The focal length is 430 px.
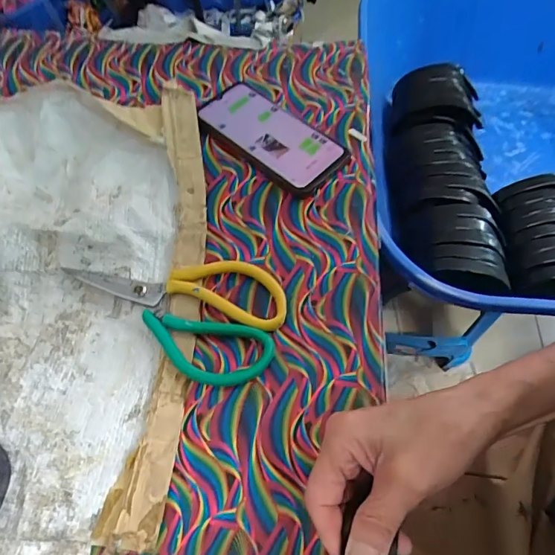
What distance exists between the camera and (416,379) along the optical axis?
1.043 m

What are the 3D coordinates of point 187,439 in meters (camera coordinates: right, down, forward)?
(-0.067, 0.119, 0.318)

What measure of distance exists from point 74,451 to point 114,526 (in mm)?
59

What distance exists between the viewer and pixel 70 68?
521mm

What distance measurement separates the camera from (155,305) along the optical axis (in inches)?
14.04

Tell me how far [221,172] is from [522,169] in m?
0.580

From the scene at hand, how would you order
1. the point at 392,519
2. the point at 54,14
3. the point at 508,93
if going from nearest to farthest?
1. the point at 392,519
2. the point at 508,93
3. the point at 54,14

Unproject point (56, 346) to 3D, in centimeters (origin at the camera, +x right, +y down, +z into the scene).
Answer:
(-17.6, 5.5, 34.4)

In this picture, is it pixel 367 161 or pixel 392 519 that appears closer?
pixel 392 519

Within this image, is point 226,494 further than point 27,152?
No

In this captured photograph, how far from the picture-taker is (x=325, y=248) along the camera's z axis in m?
0.394

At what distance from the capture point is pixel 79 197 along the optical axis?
399mm

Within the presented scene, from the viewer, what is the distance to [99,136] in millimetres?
449

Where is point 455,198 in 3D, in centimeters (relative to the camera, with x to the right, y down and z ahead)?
(24.4, -10.8, 59.0)

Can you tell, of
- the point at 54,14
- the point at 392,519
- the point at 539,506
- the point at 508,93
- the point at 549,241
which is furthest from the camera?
the point at 54,14

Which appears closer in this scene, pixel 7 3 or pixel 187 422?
pixel 187 422

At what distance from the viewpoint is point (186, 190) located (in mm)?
418

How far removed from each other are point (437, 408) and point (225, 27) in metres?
1.695

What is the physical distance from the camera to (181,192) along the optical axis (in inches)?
16.44

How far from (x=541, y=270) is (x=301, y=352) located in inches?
14.55

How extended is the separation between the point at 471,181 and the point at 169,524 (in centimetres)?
56.2

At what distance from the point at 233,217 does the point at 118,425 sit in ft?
0.670

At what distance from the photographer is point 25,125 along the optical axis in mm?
454
